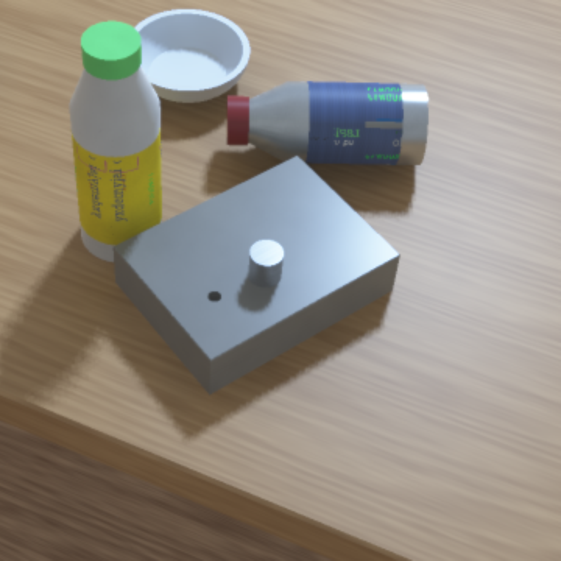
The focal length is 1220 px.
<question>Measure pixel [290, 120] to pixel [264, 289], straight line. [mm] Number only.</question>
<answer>122</answer>
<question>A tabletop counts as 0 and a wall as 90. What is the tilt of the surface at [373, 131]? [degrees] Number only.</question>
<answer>58</answer>
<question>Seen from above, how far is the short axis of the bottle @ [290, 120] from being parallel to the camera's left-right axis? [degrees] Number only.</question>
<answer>84</answer>
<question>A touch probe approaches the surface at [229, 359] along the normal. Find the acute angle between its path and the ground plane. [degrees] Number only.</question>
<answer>1</answer>
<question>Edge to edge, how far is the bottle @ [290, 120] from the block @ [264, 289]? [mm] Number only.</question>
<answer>11</answer>
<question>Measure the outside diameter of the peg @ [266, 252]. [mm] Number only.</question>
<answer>18</answer>
